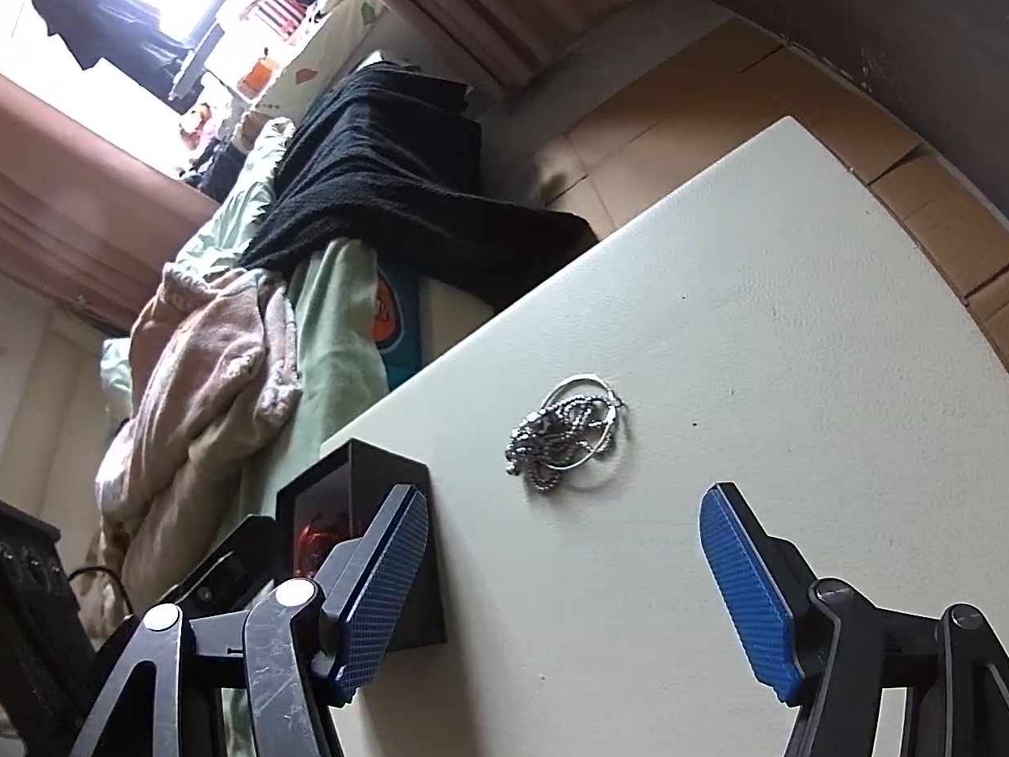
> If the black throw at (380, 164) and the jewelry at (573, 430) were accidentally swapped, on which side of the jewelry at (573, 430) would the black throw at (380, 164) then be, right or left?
right
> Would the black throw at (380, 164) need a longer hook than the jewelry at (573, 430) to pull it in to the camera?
yes
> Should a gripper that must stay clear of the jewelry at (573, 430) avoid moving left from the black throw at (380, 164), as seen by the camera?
no
